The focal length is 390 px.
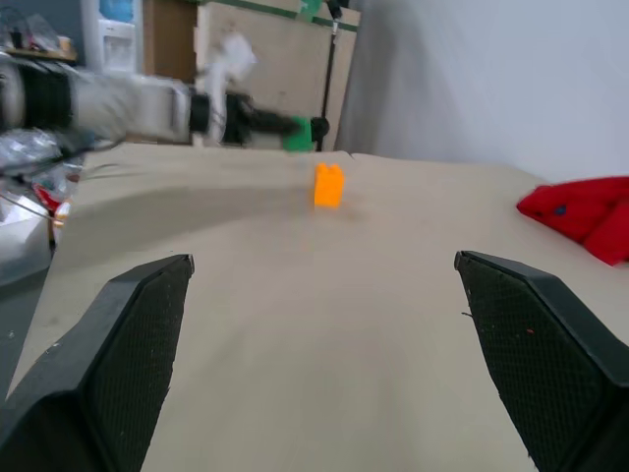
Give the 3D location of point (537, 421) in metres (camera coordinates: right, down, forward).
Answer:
(0.042, 0.034, 0.070)

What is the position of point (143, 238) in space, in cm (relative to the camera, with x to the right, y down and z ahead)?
(-14.8, 0.2, 34.7)

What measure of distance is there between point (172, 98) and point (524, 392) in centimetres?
38.7

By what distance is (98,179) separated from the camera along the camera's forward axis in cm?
44.6

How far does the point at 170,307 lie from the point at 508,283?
2.88 inches

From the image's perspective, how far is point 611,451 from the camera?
0.057 metres

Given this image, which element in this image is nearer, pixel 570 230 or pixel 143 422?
pixel 143 422

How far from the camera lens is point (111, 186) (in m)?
0.434

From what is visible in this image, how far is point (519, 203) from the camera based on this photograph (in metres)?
0.602

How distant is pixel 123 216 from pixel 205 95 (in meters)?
0.147

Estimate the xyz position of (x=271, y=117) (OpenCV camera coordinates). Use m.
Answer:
(-0.041, -0.130, 0.427)

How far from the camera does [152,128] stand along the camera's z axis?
380 millimetres

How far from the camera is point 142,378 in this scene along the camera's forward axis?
7.1cm

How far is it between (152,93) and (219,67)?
0.076 m

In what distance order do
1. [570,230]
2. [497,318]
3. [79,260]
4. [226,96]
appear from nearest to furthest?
[497,318]
[79,260]
[226,96]
[570,230]

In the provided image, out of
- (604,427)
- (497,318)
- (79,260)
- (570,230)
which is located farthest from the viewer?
(570,230)

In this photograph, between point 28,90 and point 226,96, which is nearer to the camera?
point 28,90

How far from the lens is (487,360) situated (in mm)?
88

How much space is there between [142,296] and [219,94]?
368mm

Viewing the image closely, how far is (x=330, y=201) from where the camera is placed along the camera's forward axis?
1.542ft

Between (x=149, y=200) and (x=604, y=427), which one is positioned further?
(x=149, y=200)

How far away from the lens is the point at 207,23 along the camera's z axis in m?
1.035

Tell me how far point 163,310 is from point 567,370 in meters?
0.076
